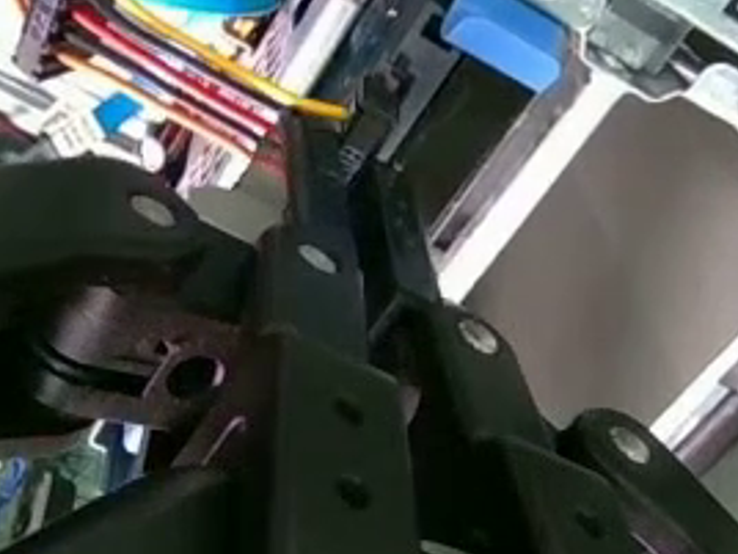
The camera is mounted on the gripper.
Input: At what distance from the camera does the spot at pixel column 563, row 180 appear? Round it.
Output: 30 centimeters
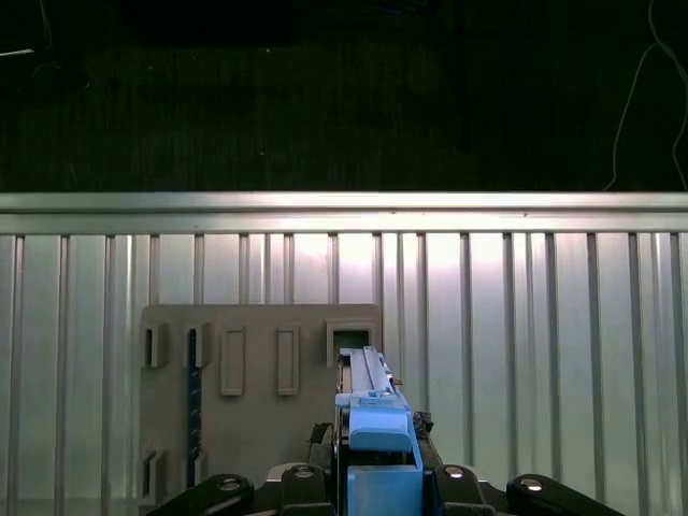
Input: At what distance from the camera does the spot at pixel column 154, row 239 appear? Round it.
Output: 38 centimeters
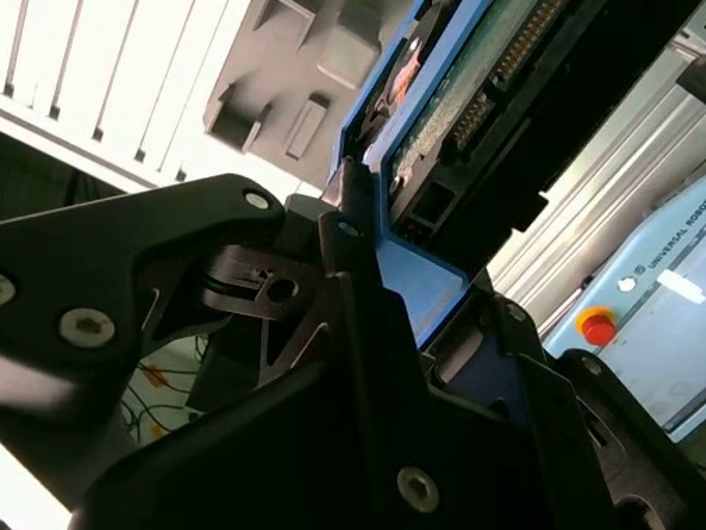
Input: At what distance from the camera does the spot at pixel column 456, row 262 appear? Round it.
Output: 14 centimeters
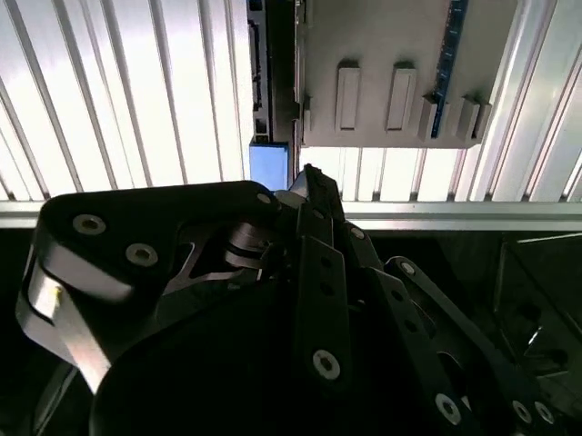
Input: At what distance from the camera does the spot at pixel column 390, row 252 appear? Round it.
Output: 132 centimeters
